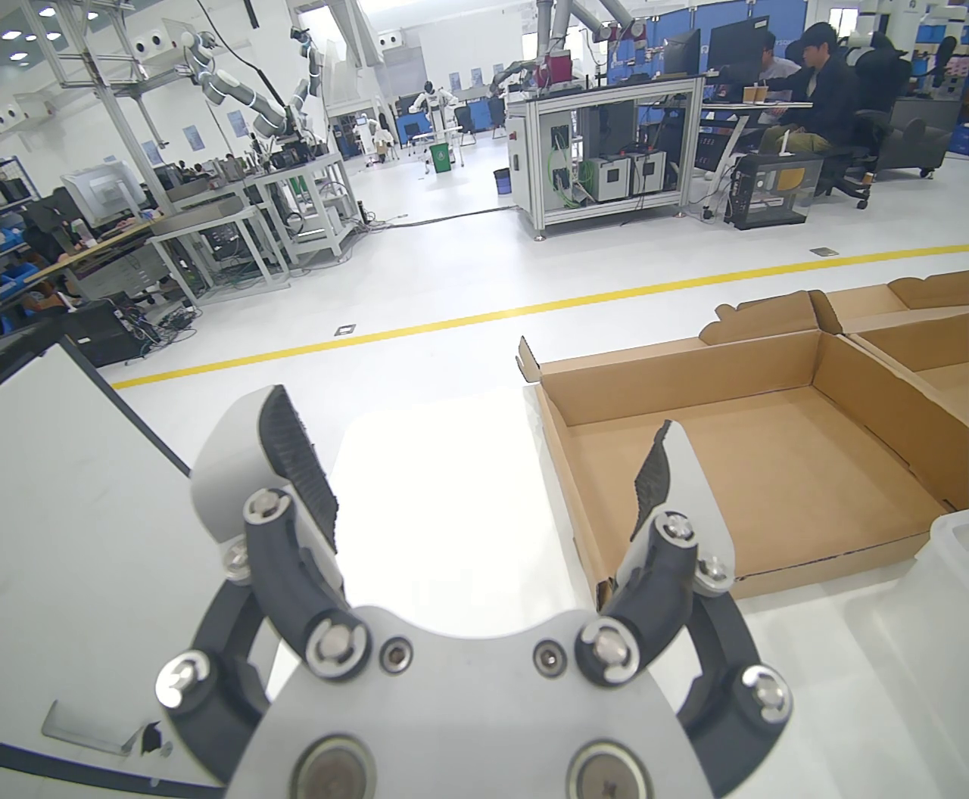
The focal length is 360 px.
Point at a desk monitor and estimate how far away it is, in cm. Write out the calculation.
Position in the image: (681, 51)
Edges: (681, 33), (681, 73)
Size in the image = 73 - 33 = 40 px
Real size ≈ 25.9 cm
Depth = focal length · real size / size in the image = 360 · 25.9 / 40 = 233.1 cm
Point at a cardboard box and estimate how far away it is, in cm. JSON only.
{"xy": [833, 464], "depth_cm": 31.2}
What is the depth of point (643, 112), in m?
3.010
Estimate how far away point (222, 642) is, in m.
0.068
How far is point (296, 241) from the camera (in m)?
3.422
